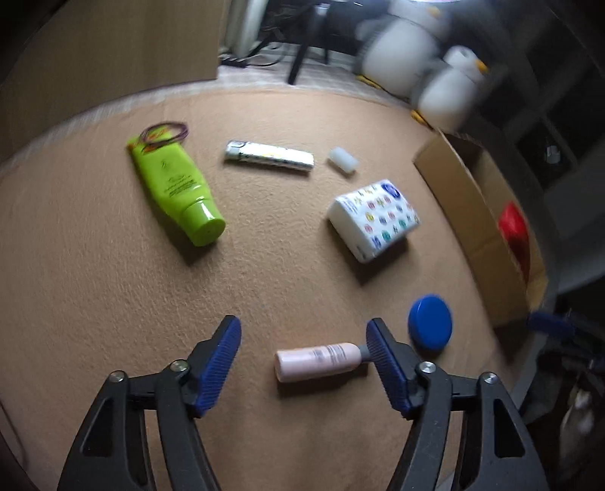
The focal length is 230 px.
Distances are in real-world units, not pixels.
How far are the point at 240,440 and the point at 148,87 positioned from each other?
0.41 m

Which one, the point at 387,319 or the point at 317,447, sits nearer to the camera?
the point at 317,447

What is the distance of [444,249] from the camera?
23.2cm

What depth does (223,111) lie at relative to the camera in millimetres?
218

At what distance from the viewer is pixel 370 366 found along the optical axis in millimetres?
157

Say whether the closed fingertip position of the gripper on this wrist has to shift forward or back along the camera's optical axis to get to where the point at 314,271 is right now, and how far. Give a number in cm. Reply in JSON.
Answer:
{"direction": "forward", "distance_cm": 4.4}

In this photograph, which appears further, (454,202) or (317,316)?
(454,202)

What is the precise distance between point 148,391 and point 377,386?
153 mm

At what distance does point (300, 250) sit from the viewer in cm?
17.7

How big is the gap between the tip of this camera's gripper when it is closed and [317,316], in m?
0.03

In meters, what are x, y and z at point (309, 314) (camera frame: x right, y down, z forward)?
(0.004, 0.040, 0.161)

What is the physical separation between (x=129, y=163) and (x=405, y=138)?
1.208 ft

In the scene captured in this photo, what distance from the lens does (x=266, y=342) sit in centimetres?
14.5

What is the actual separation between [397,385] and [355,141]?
26.8cm

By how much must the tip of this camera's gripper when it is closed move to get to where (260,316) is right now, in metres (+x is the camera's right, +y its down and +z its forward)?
(-0.029, 0.004, 0.020)

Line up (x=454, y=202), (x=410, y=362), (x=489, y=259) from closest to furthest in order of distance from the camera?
(x=410, y=362)
(x=489, y=259)
(x=454, y=202)

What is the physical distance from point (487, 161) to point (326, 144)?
302 mm

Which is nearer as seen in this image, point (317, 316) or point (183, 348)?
point (183, 348)

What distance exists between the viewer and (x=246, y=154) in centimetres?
18.8

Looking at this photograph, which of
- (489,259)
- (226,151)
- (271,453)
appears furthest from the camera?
(489,259)

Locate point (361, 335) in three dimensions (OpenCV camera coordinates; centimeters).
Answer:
(4.3, 5.9, 16.5)

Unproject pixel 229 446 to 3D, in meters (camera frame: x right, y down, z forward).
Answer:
(-0.048, 0.121, 0.108)

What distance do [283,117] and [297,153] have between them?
7.8 centimetres

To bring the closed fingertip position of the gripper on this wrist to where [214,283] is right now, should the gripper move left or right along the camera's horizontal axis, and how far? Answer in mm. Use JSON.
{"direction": "left", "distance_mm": 61}

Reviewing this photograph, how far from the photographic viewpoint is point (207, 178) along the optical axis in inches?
7.02

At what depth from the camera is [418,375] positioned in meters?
0.07

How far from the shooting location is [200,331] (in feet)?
0.44
